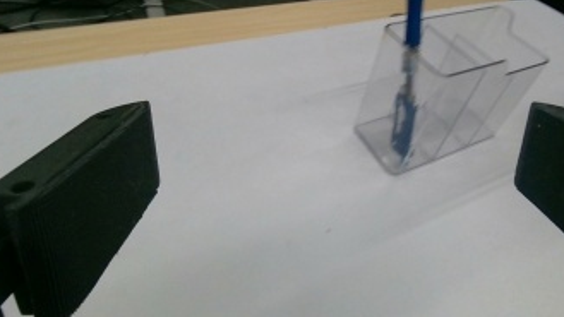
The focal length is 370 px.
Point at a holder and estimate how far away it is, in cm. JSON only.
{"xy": [465, 53], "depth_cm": 30.2}
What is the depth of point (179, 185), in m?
0.261
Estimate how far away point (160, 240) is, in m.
0.231
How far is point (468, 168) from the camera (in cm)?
31.2
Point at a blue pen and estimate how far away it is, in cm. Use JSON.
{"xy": [403, 115], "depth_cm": 26.3}
